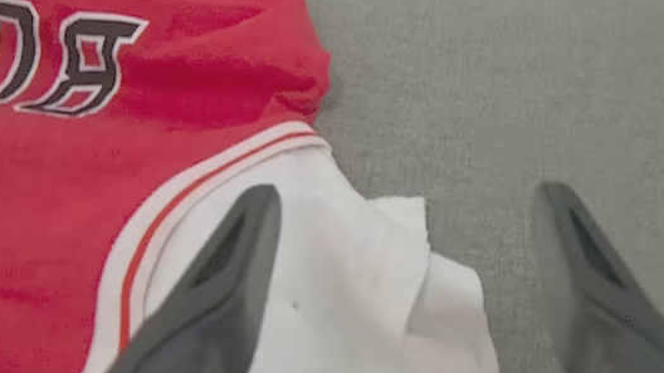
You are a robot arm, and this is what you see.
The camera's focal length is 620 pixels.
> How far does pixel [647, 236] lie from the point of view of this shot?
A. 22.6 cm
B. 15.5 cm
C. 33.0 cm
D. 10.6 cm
A
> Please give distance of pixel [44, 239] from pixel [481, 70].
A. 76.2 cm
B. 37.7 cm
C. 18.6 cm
C
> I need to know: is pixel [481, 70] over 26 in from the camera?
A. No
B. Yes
A
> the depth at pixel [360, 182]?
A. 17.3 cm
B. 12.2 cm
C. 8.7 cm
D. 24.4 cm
D
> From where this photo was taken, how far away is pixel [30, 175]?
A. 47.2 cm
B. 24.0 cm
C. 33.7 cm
B
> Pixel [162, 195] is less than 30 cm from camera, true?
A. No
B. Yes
B
